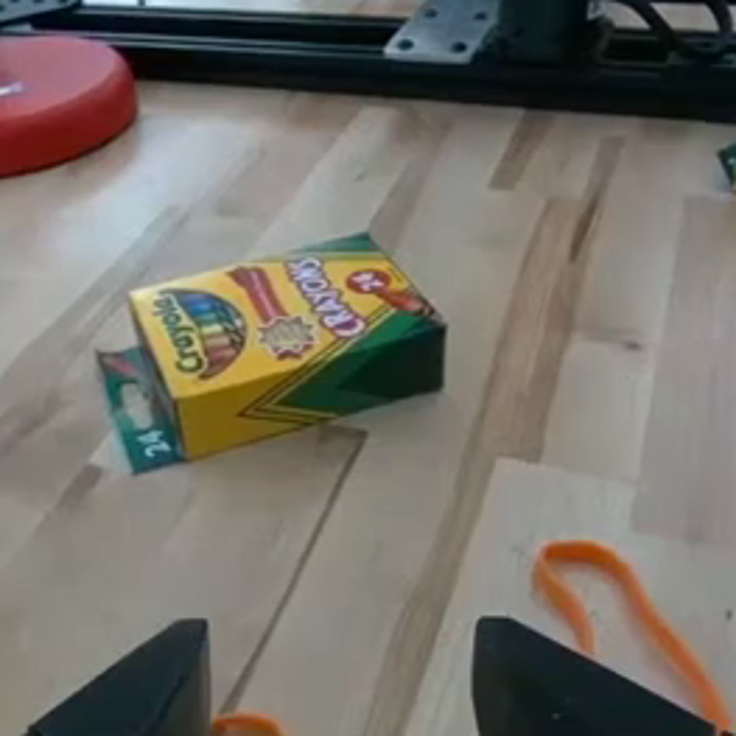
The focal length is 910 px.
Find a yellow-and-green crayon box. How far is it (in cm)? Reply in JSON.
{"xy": [292, 340], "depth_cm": 30.7}
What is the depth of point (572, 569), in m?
0.26
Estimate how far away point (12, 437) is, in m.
0.33
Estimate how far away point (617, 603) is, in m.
0.25
